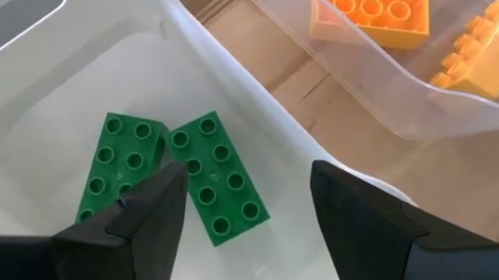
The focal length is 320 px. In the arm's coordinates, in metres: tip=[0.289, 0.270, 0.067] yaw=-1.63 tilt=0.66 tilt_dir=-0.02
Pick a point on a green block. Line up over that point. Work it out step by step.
Green block: at (222, 191)
Where the gripper would land: (249, 192)
Offset right in the image ~ -0.015 m
Offset up in the image ~ 0.001 m
Image right, in the arm's axes = (cos(yaw), sin(yaw)) = (cos(-1.63), sin(-1.63)) = (-0.059, -0.998)
Image up, in the arm's axes = (-sin(yaw), cos(yaw)) = (0.998, -0.059)
Move = offset right * image right + offset up * image up = -0.015 * (-0.059, -0.998) + 0.001 * (0.998, -0.059) = (0.002, 0.015) m
New position = tip + move = (0.289, 0.270) + (0.002, 0.015) = (0.291, 0.285) m
Distance to move = sqrt(0.002**2 + 0.015**2) = 0.015 m
Already lined up (within 0.02 m)? 0.015 < 0.02, so yes
